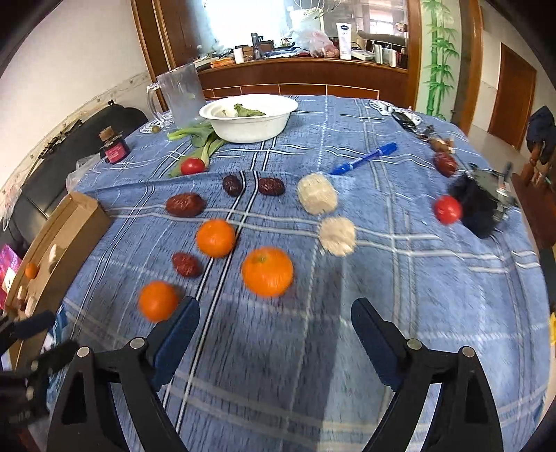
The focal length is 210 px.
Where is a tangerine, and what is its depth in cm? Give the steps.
Pixel: (267, 269)
Endpoints: (241, 271), (293, 271)
Apparent size = 293 - 241 = 52 px
Actual size ~ 3.6 cm
Depth = focal length * actual size / apparent size = 210 * 3.6 / 52 = 14.5 cm
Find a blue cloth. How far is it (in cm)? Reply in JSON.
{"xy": [275, 374], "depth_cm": 11.8}
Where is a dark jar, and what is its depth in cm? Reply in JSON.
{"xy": [116, 150], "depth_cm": 35.9}
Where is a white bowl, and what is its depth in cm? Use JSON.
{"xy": [253, 129], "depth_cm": 26.7}
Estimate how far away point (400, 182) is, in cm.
21.1
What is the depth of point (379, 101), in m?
0.365
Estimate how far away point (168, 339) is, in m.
0.072
